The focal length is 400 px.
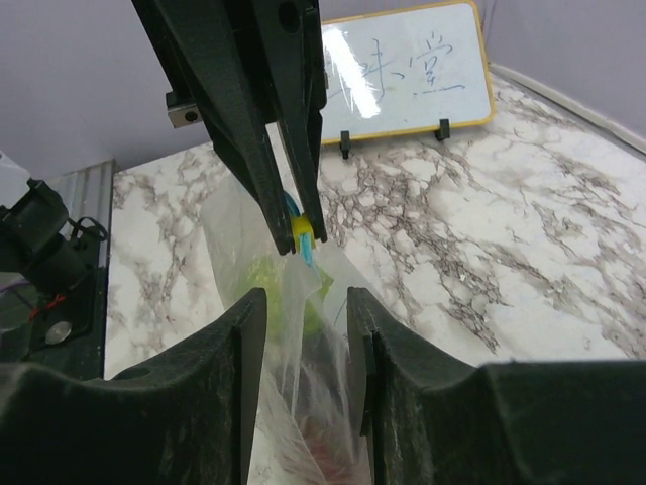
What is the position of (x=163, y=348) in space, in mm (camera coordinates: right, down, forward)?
(-178, 114, 434)

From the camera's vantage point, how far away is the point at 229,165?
0.606ft

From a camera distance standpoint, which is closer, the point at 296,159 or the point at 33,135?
the point at 296,159

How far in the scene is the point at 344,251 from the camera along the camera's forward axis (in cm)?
48.7

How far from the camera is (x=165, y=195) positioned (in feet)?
2.060

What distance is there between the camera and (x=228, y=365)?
83mm

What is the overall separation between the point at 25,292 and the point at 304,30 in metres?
0.553

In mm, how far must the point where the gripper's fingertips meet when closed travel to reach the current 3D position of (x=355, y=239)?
351

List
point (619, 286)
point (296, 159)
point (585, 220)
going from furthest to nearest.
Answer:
1. point (585, 220)
2. point (619, 286)
3. point (296, 159)

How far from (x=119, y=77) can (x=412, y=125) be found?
1.565ft

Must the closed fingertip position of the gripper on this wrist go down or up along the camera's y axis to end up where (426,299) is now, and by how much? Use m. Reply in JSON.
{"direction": "down", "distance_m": 0.040}

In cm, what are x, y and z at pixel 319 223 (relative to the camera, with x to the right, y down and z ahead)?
(-0.2, -0.8, 15.4)

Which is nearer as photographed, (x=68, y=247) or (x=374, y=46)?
(x=68, y=247)

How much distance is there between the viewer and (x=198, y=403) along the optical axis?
0.206 ft

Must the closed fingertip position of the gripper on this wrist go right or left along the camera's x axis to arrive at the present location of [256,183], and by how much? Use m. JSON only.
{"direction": "left", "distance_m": 0.018}

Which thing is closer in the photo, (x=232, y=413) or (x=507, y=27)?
(x=232, y=413)

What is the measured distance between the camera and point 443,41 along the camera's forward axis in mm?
611

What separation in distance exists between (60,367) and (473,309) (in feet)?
1.489

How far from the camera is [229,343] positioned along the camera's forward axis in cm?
9.1

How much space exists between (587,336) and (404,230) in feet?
0.723

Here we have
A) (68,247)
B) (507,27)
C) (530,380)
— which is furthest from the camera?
(507,27)

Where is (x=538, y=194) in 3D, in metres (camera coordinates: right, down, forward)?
(0.270, -0.063, 0.499)

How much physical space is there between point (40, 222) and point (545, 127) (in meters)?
0.684

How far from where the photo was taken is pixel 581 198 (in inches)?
19.04

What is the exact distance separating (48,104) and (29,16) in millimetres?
127

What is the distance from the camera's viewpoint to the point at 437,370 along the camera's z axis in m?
0.072

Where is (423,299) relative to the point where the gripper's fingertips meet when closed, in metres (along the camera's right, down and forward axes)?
(0.111, 0.040, 0.273)
